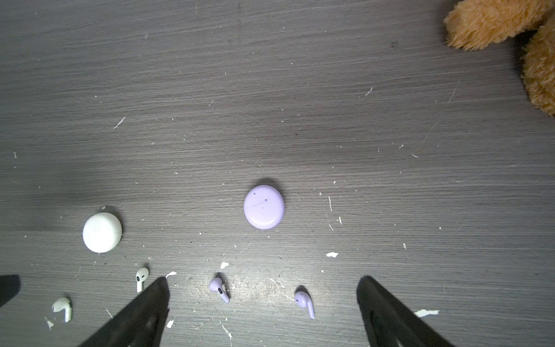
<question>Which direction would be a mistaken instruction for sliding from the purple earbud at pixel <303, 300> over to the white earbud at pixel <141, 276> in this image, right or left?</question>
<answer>right</answer>
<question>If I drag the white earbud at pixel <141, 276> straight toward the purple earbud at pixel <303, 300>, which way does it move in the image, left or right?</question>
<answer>right</answer>
